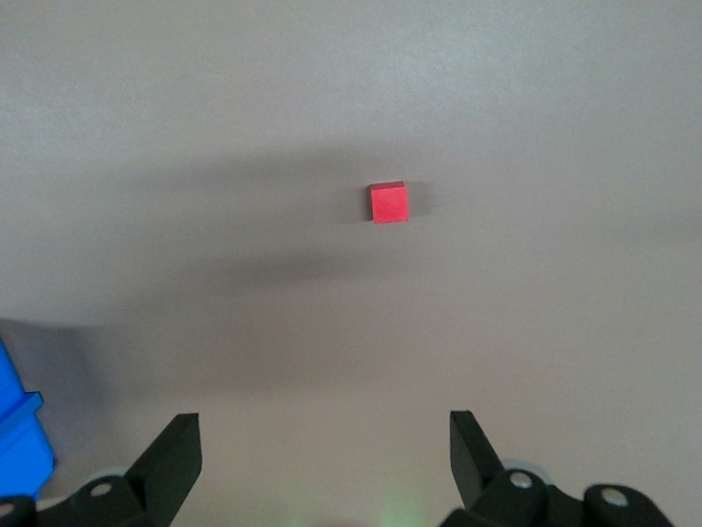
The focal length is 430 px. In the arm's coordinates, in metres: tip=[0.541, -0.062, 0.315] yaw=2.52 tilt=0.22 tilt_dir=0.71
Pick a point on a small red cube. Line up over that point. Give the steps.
Small red cube: pixel (388, 197)
Going straight down, the gripper lands at: (355, 223)
Error right in the picture ≈ 0.034 m
Error up in the picture ≈ 0.034 m
Picture right, in the arm's axes = (cos(yaw), sin(yaw)) = (cos(2.52), sin(2.52)) = (-0.813, 0.582)
Picture up, in the arm's axes = (-sin(yaw), cos(yaw)) = (-0.582, -0.813)
Move = error right * picture right + error up * picture up = 0.034 * (-0.813, 0.582) + 0.034 * (-0.582, -0.813) = (-0.047, -0.008) m
Goal = tip + move = (0.541, -0.062) + (-0.047, -0.008) = (0.494, -0.070) m
Length of the move = sqrt((-0.047)^2 + (-0.008)^2) = 0.048 m
Lined up to begin with (within 0.02 m)? 0.048 >= 0.02, so no
